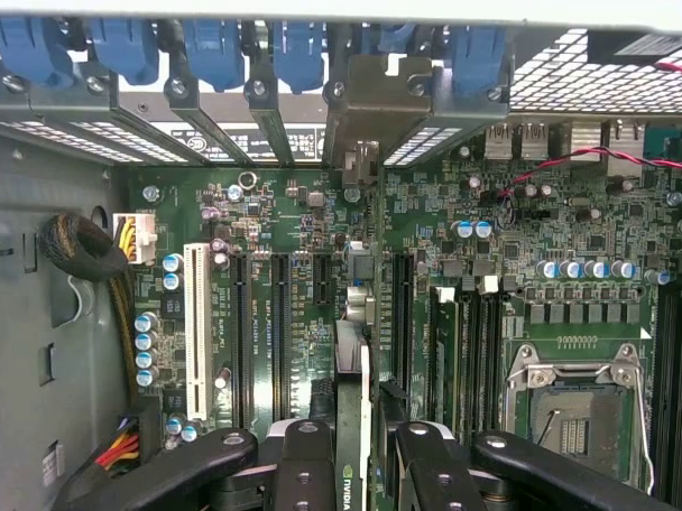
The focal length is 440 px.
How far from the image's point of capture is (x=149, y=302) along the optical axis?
0.219 meters

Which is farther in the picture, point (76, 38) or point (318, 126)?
point (318, 126)

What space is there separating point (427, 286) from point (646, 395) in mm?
136

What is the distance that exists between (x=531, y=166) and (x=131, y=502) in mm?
217

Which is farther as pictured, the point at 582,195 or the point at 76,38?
the point at 582,195

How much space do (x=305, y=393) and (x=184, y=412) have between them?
0.204 ft

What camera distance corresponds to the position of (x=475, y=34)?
3.85 inches

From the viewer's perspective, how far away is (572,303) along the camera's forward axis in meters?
0.233

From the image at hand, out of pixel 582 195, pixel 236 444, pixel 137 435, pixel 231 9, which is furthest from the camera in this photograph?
pixel 582 195

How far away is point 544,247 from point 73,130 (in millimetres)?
215

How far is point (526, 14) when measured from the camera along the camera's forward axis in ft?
0.242

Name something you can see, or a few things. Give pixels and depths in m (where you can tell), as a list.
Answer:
- green motherboard (269, 206): 0.222 m
- empty CPU socket (570, 415): 0.236 m
- gpu (365, 415)

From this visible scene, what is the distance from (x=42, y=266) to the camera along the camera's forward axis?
0.523 ft

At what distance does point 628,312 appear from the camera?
0.772ft

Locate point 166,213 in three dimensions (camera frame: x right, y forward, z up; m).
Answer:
(-0.087, 0.218, 0.021)

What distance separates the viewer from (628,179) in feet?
0.736

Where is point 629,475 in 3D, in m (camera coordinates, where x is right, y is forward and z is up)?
(0.157, 0.240, -0.120)

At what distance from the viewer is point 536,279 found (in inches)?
9.11
